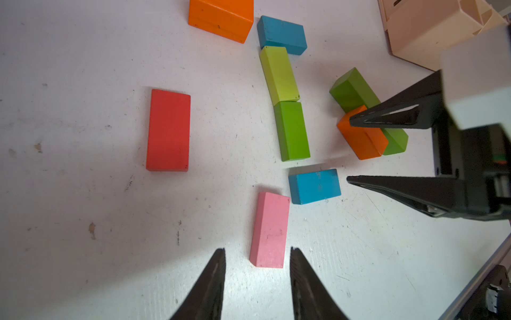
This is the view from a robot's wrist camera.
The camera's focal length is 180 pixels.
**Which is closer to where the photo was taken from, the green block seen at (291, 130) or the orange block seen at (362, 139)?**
green block

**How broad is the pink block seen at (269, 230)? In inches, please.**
1.2

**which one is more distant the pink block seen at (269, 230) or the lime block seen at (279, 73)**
lime block

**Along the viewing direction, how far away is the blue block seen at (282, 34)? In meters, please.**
0.209

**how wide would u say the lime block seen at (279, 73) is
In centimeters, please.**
3.3

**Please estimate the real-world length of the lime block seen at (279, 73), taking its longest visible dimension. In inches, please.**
2.4

